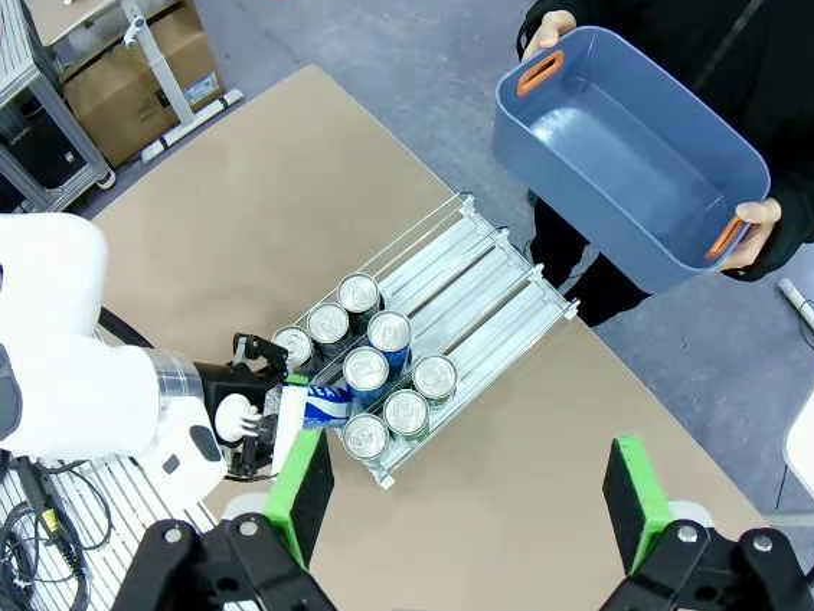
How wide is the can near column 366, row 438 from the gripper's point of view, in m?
0.051
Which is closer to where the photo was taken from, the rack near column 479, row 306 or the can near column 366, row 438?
can
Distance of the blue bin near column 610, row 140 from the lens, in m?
0.603
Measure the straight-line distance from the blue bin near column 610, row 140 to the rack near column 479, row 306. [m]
0.302
